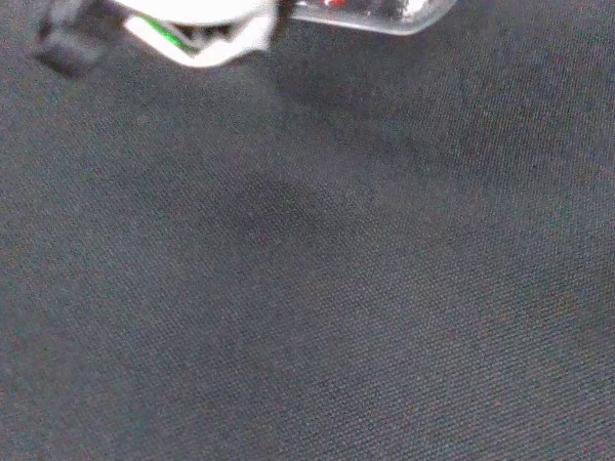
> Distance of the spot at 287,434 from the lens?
0.119 metres.
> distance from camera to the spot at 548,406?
0.123 metres.
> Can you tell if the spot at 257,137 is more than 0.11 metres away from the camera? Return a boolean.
True
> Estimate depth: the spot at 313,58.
0.158 metres.
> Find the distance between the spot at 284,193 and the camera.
0.141 metres.
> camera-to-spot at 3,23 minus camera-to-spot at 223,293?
0.029 metres.
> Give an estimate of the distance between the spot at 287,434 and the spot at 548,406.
0.051 metres.
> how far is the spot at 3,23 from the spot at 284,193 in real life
0.085 metres.
